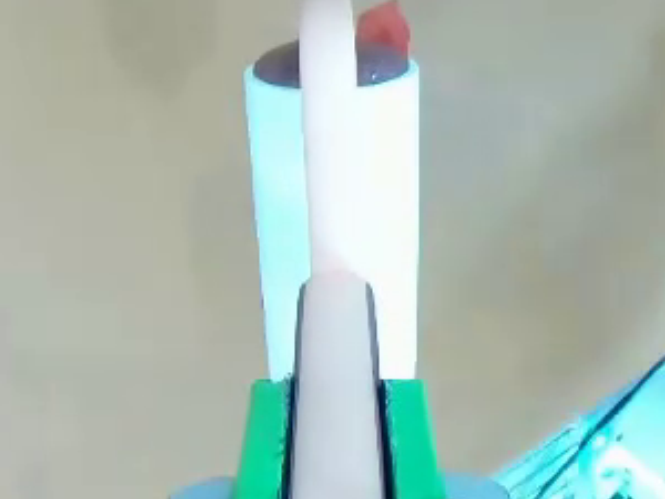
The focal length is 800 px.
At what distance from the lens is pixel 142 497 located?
16.66 inches

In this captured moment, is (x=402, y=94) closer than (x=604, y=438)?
Yes

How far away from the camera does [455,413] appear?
21.27 inches

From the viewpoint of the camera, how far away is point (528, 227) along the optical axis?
50.3 centimetres

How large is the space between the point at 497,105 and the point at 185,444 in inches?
10.13

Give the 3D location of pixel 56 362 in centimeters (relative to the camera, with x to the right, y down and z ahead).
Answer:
(-13.0, 5.4, 36.3)

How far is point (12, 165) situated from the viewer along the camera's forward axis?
1.032ft

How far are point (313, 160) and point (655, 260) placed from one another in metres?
0.515

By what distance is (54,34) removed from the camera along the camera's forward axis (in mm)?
302

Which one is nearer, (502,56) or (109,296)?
(109,296)

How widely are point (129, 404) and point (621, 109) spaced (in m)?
0.361

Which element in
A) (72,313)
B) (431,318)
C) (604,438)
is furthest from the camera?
(604,438)

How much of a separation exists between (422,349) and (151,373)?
181 mm

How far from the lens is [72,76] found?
12.32 inches

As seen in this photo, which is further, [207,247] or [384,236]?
[207,247]

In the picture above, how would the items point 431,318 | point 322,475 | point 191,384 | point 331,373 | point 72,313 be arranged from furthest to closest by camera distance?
point 431,318
point 191,384
point 72,313
point 331,373
point 322,475

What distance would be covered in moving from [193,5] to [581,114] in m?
0.271

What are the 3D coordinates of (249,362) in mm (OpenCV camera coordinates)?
(-44, 60, 424)

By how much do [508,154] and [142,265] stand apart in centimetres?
22.7

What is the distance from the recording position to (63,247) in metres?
0.342

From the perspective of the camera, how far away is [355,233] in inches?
6.58

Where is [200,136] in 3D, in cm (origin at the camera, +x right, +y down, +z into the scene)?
(-6.0, -5.1, 35.7)

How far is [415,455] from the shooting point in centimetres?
12.8
